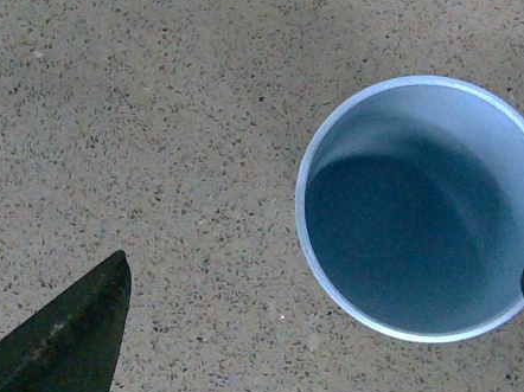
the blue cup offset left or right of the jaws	Right 6.7 centimeters
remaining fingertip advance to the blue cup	12.0 centimeters
